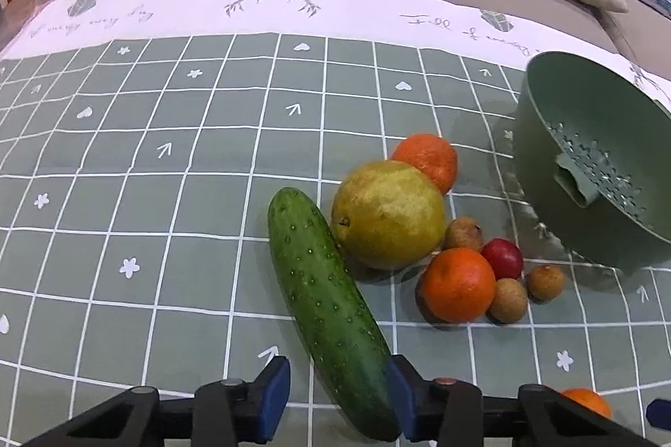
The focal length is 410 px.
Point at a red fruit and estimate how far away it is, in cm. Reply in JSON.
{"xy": [503, 256], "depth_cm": 24.1}
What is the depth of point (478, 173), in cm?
29.8
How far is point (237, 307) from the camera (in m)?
0.231
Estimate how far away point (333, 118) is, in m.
0.307
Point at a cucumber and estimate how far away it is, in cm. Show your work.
Position in the image: (343, 340)
Endpoints: (299, 333), (365, 301)
Apparent span = √((365 - 299)² + (333 - 301)²) = 73 px
Real span ≈ 3.7 cm
Distance = focal length · real span / apparent span = 410 · 3.7 / 73 = 20.8 cm
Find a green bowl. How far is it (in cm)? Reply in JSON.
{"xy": [609, 171], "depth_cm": 32.4}
